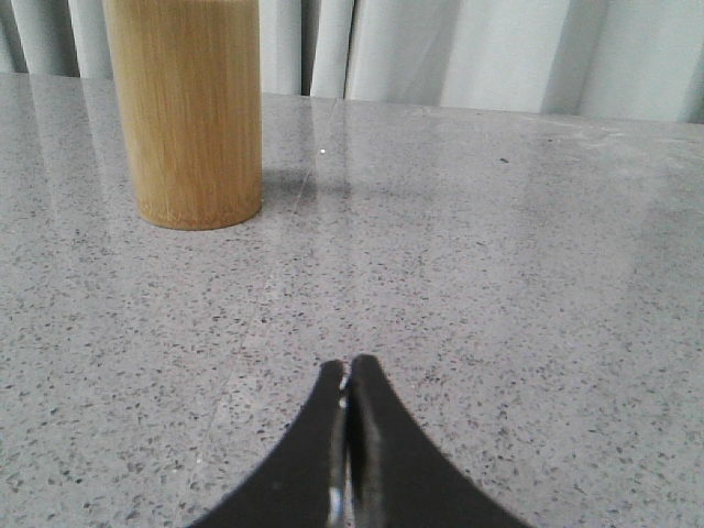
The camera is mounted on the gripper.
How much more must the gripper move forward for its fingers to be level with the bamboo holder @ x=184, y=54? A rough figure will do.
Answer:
It's 20 cm.
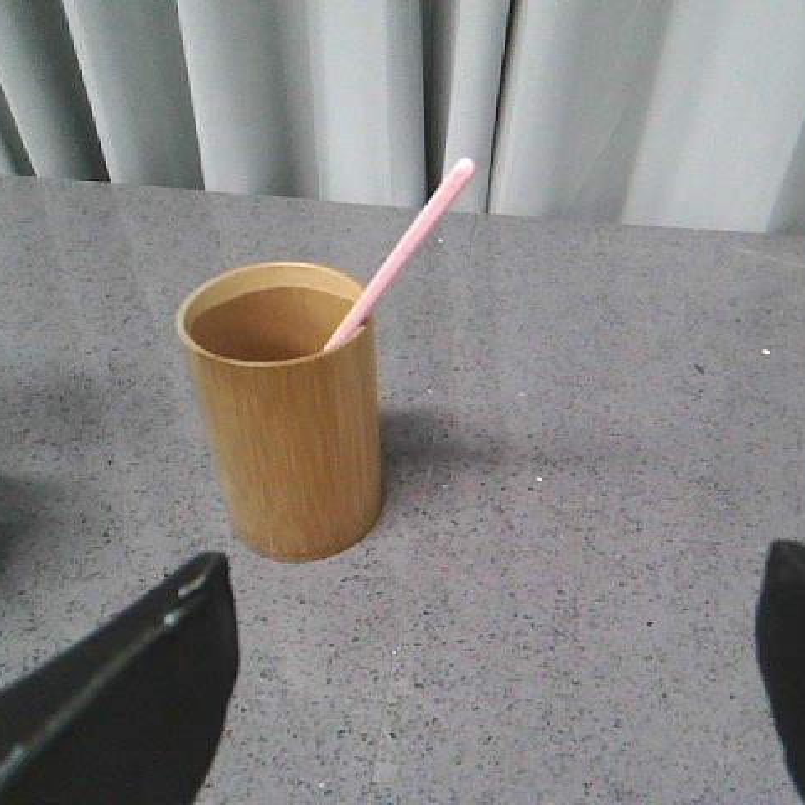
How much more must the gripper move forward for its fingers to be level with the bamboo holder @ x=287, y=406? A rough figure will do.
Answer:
It's 22 cm.
